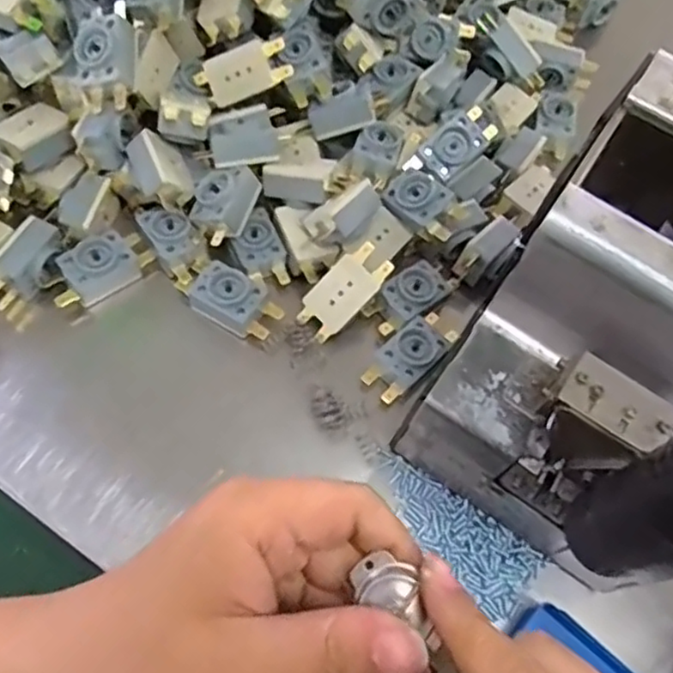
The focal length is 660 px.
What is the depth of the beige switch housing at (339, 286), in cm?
36.4
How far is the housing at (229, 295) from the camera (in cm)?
36.2
